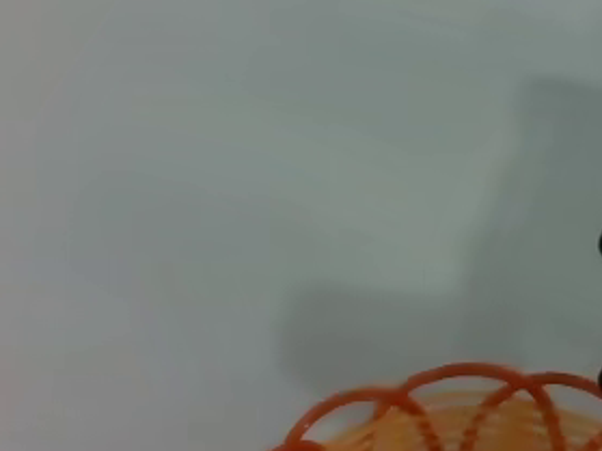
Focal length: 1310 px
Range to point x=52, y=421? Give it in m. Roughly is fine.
0.38
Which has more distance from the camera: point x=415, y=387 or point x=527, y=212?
point x=527, y=212
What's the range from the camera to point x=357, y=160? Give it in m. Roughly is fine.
0.50
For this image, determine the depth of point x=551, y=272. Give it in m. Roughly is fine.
0.46
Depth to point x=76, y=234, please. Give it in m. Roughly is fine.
0.44
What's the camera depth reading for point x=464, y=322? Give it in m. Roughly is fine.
0.43
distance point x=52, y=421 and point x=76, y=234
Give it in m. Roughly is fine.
0.08
